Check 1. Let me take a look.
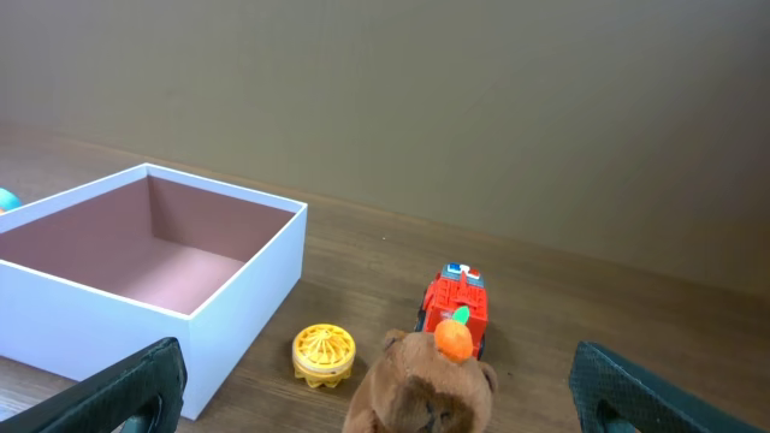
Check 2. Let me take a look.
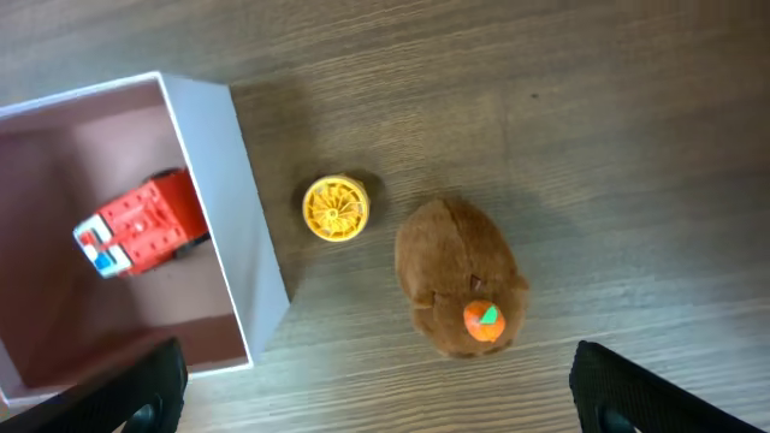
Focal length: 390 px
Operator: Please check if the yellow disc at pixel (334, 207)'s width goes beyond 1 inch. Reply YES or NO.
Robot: YES
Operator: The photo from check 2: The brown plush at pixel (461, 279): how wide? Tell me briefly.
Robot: Roughly 2.8 inches.
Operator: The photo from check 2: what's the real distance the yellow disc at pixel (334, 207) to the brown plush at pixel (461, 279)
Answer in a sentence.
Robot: I get 4.6 inches.
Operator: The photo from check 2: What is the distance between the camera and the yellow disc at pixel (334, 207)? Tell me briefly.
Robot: 11.8 inches from the camera.
